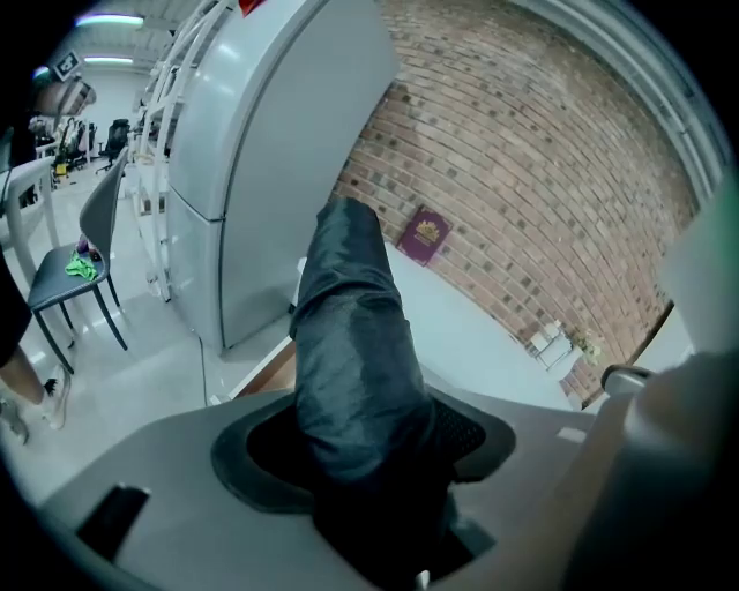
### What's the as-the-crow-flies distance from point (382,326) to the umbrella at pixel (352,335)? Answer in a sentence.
It comes to 17 mm.

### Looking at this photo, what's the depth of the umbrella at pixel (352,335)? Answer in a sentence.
I'd estimate 82 mm.

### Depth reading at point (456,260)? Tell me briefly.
727 mm or so.

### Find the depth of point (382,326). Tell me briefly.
90 mm.

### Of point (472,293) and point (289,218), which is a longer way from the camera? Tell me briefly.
Point (472,293).

